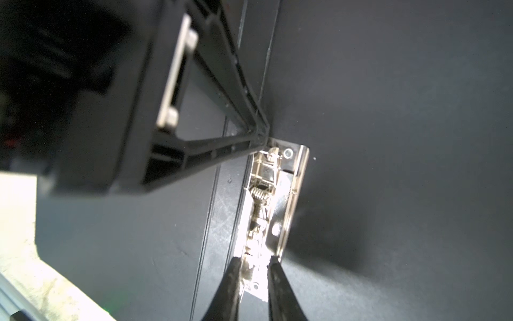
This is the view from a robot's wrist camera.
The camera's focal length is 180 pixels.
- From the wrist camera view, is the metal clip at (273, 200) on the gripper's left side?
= no
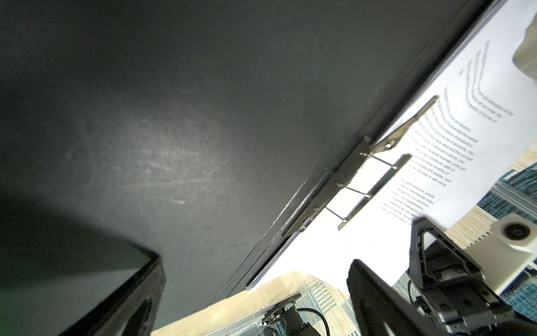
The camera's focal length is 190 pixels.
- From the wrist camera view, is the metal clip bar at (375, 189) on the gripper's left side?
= no
